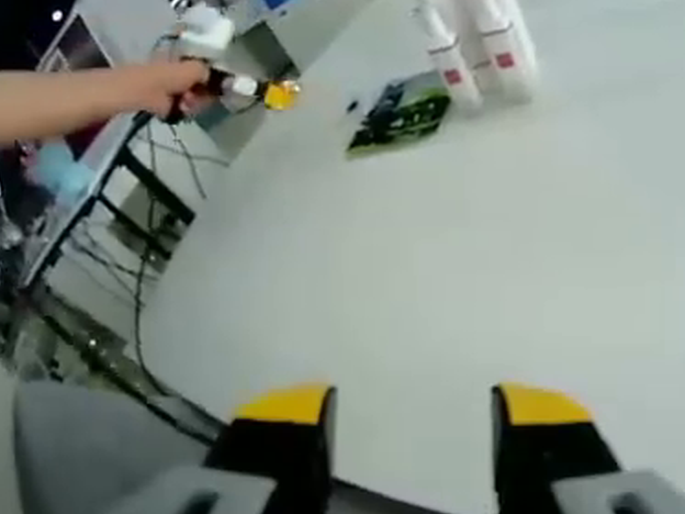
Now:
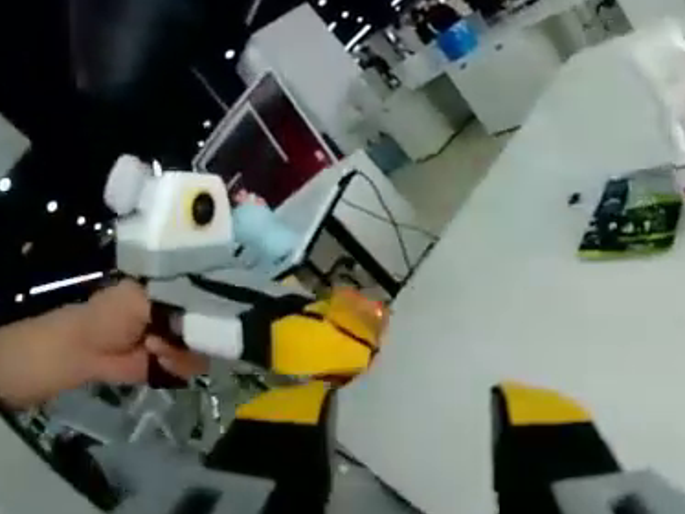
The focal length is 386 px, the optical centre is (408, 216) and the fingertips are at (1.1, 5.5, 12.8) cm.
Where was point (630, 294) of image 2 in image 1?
[394, 179]
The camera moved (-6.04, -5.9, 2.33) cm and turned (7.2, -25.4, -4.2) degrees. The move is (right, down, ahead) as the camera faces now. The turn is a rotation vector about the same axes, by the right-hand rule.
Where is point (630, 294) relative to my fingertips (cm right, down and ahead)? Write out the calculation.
Match in image 1: (394, 179)
Lens distortion: too large to triangulate
Depth ≈ 31.2 cm
Right of the camera ≈ 20.8 cm
Down from the camera ≈ 7.3 cm
Offset = (right, down, depth) - fingertips = (20.8, 7.3, 31.2) - (1.1, 5.5, 12.8) = (19.7, 1.8, 18.4) cm
Between the fingers? no
